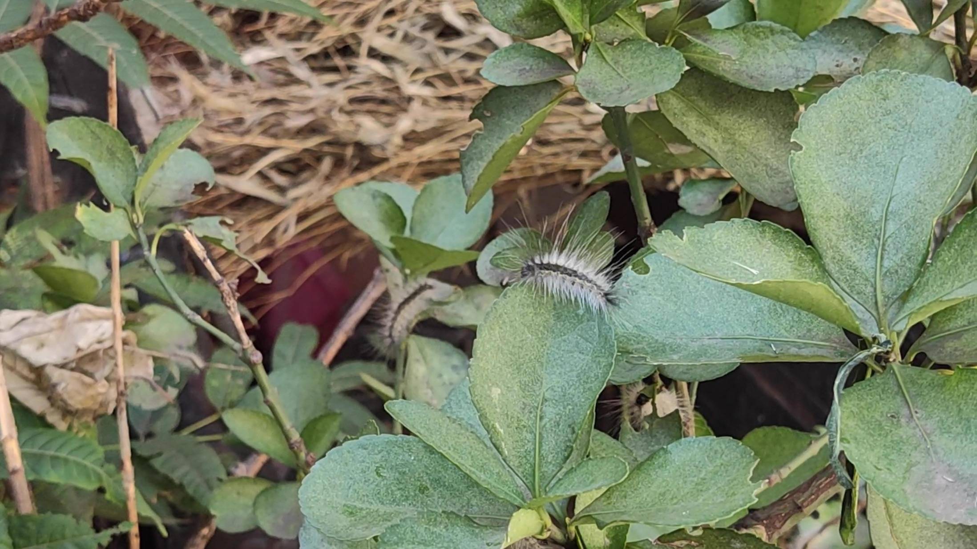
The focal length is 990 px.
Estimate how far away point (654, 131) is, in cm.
30.6
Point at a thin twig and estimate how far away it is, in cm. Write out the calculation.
Position in the image: (254, 357)
Endpoints: (186, 228), (307, 473)
Size in the image = √((307 - 186)² + (473 - 228)²) = 273 px
Real size ≈ 8.5 cm
Depth = focal length · real size / size in the image = 990 · 8.5 / 273 = 30.8 cm
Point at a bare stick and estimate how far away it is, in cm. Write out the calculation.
Position in the image: (117, 337)
Endpoints: (110, 48), (129, 548)
Size in the image = √((129 - 110)² + (548 - 48)²) = 500 px
Real size ≈ 16.7 cm
Depth = focal length · real size / size in the image = 990 · 16.7 / 500 = 33.1 cm
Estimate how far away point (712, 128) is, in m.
0.27
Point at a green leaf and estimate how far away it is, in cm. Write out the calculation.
Position in the image: (712, 322)
Endpoints: (620, 305), (853, 348)
Size in the image = √((853 - 620)² + (348 - 305)²) = 237 px
Real size ≈ 5.5 cm
Depth = focal length · real size / size in the image = 990 · 5.5 / 237 = 23.0 cm
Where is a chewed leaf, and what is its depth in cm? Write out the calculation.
Position in the image: (224, 240)
Endpoints: (193, 218), (271, 280)
Size in the image = √((271 - 193)² + (280 - 218)²) = 100 px
Real size ≈ 3.3 cm
Depth = focal length · real size / size in the image = 990 · 3.3 / 100 = 32.7 cm
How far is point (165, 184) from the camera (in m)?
0.33
